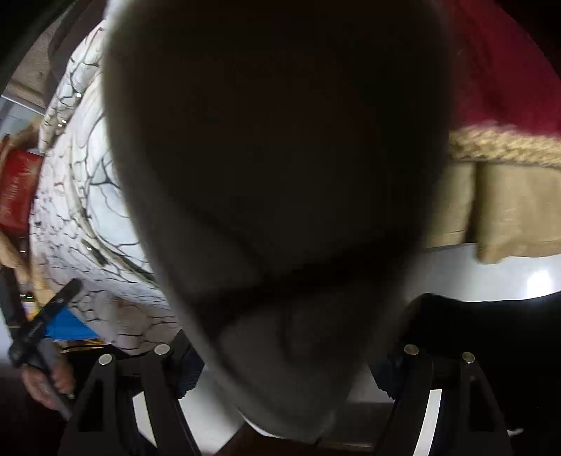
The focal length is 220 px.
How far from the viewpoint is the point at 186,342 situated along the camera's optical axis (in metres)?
0.07

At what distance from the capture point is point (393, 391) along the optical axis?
0.05 meters

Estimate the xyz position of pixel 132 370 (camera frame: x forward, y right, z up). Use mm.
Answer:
(53, -54, -44)

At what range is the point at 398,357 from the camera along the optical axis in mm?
60

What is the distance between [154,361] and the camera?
56 millimetres

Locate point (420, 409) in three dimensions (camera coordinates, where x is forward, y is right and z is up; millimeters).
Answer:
(36, 36, -43)

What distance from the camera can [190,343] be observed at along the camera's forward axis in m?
0.07

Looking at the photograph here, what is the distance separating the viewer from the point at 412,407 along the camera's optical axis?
0.124 ft

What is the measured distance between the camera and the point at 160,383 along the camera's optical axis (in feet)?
0.15

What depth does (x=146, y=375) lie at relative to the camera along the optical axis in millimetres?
49

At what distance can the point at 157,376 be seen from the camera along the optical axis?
5.0 centimetres
